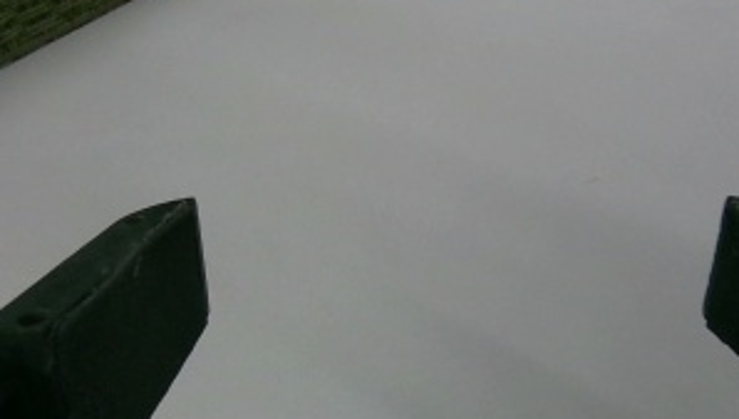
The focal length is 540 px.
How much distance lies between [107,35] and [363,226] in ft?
0.988

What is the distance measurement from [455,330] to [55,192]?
0.752 feet

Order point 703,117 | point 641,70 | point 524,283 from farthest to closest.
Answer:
point 641,70 > point 703,117 > point 524,283

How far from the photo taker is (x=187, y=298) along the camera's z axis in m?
0.090

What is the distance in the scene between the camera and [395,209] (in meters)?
0.246

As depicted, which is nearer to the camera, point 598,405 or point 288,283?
point 598,405

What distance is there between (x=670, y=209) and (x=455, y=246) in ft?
0.301

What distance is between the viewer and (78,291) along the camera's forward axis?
0.069m

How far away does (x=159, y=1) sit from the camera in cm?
45.0

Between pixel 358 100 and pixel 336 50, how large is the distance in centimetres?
6.1

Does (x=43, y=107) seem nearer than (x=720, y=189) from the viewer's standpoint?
No

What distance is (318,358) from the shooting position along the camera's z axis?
0.664ft

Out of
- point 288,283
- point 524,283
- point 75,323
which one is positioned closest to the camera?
point 75,323

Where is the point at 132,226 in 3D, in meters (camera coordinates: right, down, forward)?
(-0.035, 0.002, 0.083)

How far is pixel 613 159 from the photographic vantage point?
243mm

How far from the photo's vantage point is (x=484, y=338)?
0.640ft

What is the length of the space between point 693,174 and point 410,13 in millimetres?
217

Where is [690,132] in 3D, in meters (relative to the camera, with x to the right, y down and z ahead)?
(0.153, -0.037, 0.245)

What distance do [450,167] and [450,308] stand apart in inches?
3.10

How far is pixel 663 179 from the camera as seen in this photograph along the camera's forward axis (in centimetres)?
22.9

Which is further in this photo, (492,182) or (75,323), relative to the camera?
(492,182)

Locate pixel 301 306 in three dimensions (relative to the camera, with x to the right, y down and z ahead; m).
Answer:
(-0.027, 0.038, 0.220)

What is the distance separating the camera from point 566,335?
189 millimetres
